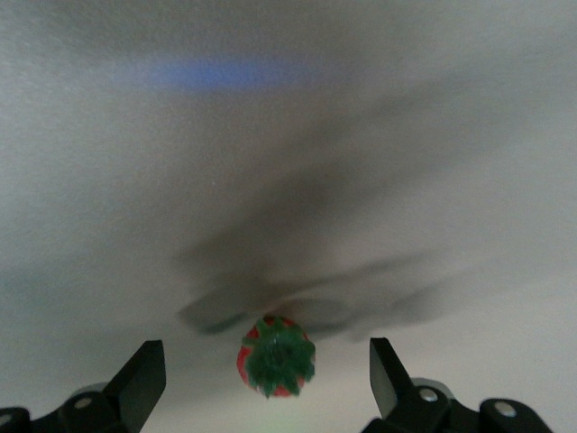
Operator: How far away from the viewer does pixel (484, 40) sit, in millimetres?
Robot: 91
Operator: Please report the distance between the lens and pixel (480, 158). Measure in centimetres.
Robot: 11.2
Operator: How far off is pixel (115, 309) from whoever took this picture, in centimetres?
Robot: 15.1
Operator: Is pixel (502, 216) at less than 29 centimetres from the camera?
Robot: Yes
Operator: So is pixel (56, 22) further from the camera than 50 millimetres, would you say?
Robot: Yes
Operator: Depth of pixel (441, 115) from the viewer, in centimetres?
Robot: 10.3
